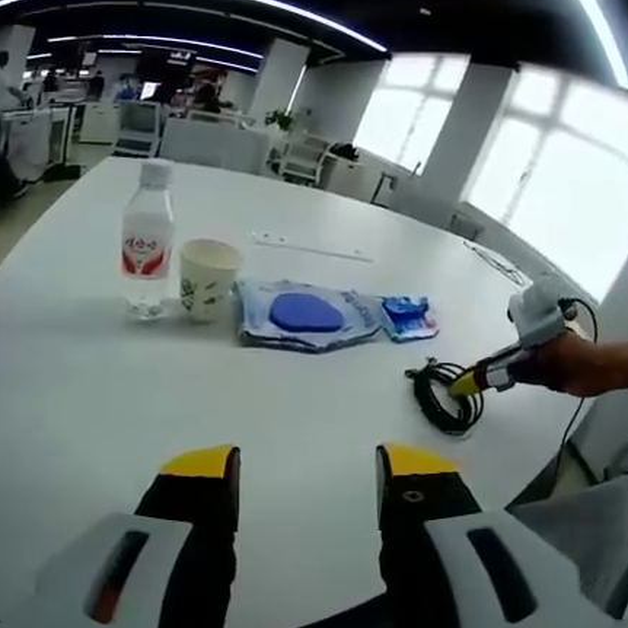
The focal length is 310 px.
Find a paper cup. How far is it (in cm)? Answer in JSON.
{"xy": [210, 264], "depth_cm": 32.6}
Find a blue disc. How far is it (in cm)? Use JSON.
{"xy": [297, 312], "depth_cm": 41.1}
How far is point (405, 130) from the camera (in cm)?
330.3
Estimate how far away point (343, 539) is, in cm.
19.8
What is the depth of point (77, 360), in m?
0.239
